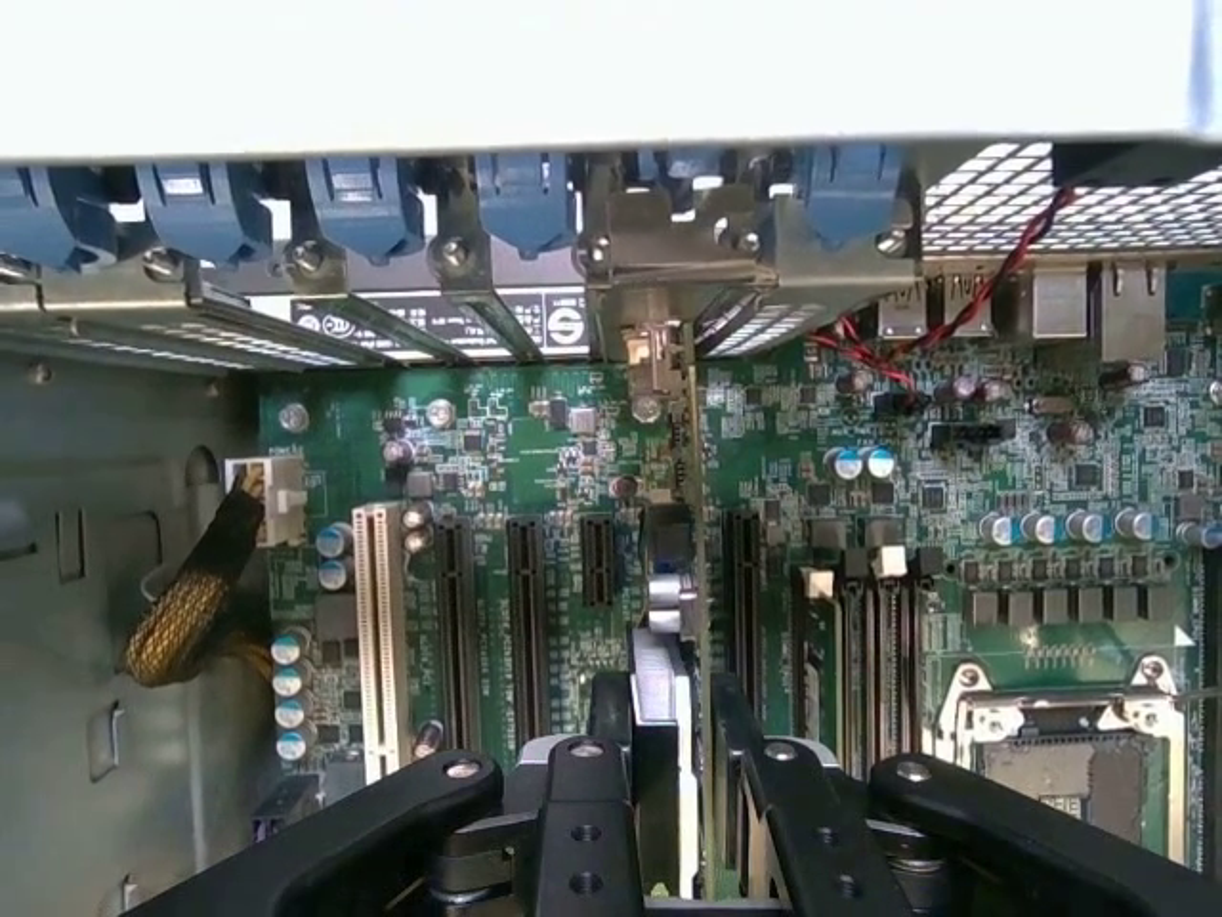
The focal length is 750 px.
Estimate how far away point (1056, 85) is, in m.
0.063
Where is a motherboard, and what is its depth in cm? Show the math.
Position in the image: (957, 572)
Edges: (270, 569), (1203, 569)
Size in the image = 1203 − 270 = 933 px
True size ≈ 27.4 cm
Depth = focal length × true size ÷ size in the image = 750 × 27.4 ÷ 933 = 22.0 cm
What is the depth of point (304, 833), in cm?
8.5
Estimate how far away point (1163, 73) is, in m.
0.064
